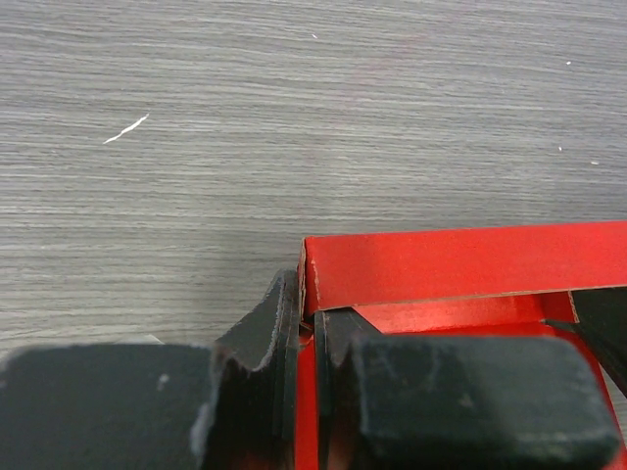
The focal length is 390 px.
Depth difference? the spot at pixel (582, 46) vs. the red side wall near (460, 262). 126 mm more distance.
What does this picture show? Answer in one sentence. It shows black gripper fingers at the corner of a red paper-like box over a grey, streaky surface.
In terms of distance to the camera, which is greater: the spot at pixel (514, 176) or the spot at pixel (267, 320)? Looks like the spot at pixel (514, 176).
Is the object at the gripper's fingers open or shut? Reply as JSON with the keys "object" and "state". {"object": "red box", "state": "open"}
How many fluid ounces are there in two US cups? Two US cups hold 16 US fluid ounces.
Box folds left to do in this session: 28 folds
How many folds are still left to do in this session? There are 28 folds left to do.
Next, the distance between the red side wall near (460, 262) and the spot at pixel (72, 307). roughly 165 mm
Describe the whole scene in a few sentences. A dark gripper reaches in from the bottom of the view, with its fingers at the corner of a red box-like object that looks like paper or card. The surface behind it is grey with a streaky, wood-grain look and has a few small white marks. Nothing else is clearly visible on the surface.
